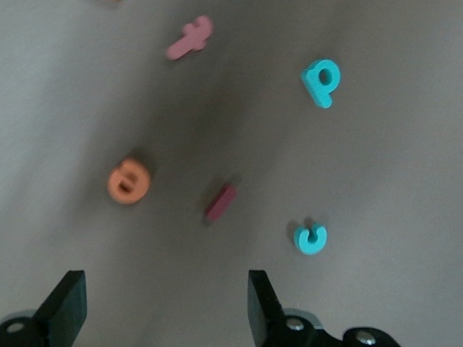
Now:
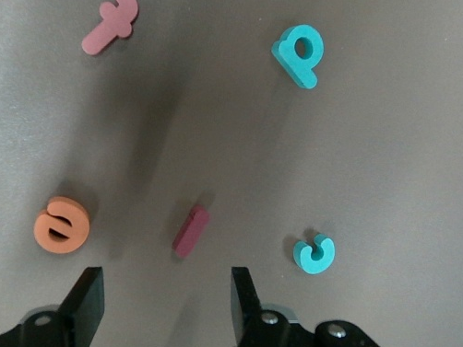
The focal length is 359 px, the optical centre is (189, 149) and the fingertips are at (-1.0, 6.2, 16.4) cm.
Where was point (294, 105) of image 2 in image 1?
[311, 119]
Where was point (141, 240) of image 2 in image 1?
[181, 204]
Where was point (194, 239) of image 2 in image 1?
[222, 209]
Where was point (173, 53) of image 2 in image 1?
[229, 67]
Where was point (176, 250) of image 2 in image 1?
[206, 217]
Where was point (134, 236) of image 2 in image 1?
[177, 200]
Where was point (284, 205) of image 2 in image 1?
[292, 196]
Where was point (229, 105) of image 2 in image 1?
[263, 111]
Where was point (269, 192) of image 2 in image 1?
[283, 184]
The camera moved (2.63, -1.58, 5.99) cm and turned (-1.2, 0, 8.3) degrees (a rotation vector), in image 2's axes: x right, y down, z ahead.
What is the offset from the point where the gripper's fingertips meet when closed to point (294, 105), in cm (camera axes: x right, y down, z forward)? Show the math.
In image 1: (311, 119)
Lens distortion: small, but there's too little parallax to triangulate reliably
Depth by eye: about 20.3 cm
Right of the camera = (x - centre x) * depth / focal length = (294 - 189) * 20.3 / 359 = 5.9 cm
Down from the camera = (y - centre y) * depth / focal length = (105 - 149) * 20.3 / 359 = -2.5 cm
From the fingertips = (right, down, depth) - fingertips = (5.9, -2.5, 20.3) - (-1.0, 6.2, 16.4) = (6.9, -8.7, 3.9) cm
Would the fingertips close on that exact spot? no
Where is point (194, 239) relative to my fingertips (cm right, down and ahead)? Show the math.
In image 1: (222, 209)
Lens distortion: small
With the camera's turn undone = (222, 209) rotated by (1.2, 0, -8.3) degrees = (230, 196)
Parallax in y = 196 - 239 = -43 px
Pixels from centre = 196 - 149 = 47 px
Depth = (focal length * move down - pixels from centre * move ahead) / parallax = (359 * (-1.58) - 47 * 5.99) / (-43) = (-567.22 - 281.53) / (-43) = -848.75 / (-43) = 19.7 cm
Right of the camera = (x - centre x) * depth / focal length = (194 - 189) * 19.7 / 359 = 0.3 cm
Down from the camera = (y - centre y) * depth / focal length = (239 - 149) * 19.7 / 359 = 4.9 cm
From the fingertips = (right, down, depth) - fingertips = (0.3, 4.9, 19.7) - (-1.0, 6.2, 16.4) = (1.3, -1.3, 3.3) cm
Would the fingertips close on that exact spot? no
